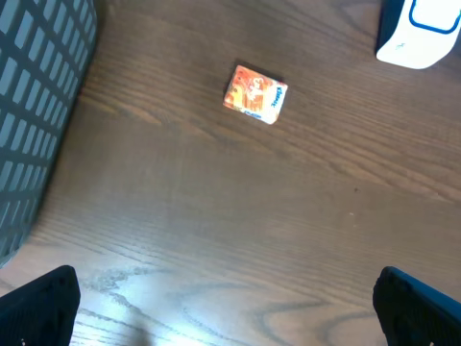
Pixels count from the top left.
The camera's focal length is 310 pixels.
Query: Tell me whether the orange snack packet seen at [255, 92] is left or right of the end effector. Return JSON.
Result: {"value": "right"}
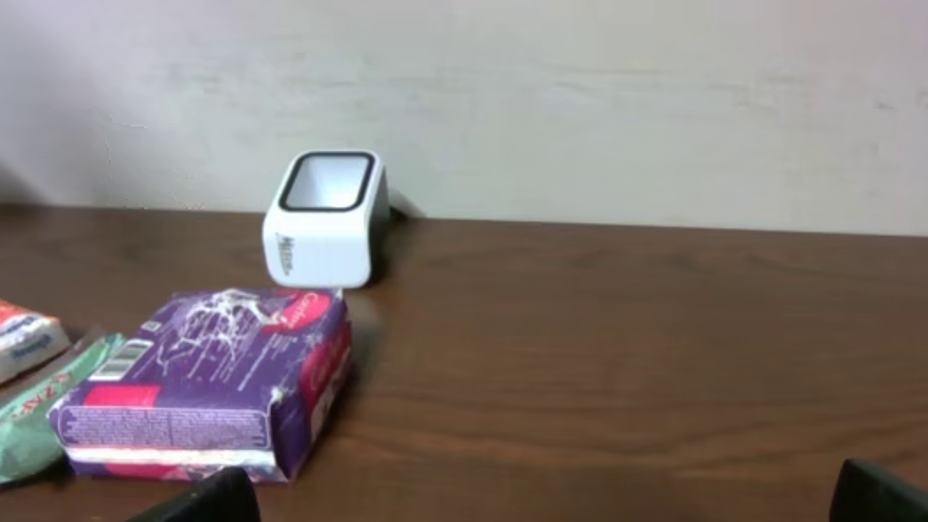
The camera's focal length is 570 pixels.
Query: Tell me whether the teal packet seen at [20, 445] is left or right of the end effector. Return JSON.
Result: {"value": "left"}
